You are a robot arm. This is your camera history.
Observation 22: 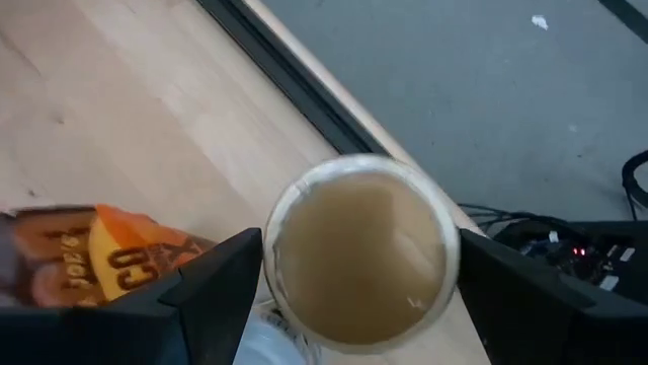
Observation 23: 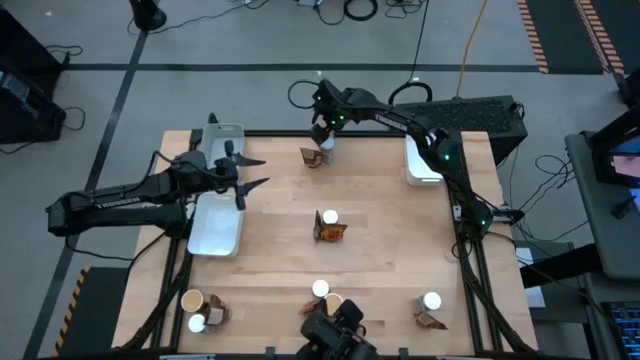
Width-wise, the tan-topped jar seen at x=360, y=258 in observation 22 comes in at 5.7 centimetres.
